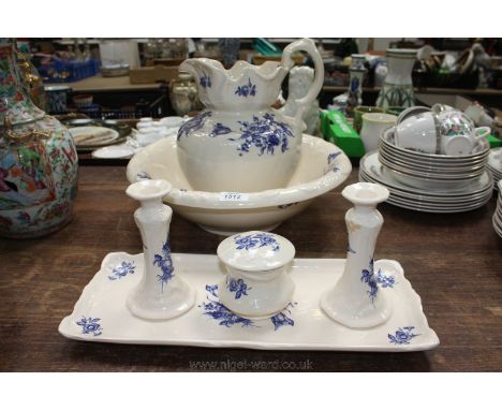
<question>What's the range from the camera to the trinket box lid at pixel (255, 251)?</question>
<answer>Approx. 74.0 centimetres.</answer>
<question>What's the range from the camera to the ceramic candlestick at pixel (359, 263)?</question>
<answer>Approx. 75.9 centimetres.</answer>
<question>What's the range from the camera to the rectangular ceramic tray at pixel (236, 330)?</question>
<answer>Approx. 74.7 centimetres.</answer>
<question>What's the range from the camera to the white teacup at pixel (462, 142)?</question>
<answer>Approx. 98.4 centimetres.</answer>
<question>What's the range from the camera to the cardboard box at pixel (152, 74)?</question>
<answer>Approx. 258.1 centimetres.</answer>
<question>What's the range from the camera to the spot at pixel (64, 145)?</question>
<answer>Approx. 92.7 centimetres.</answer>
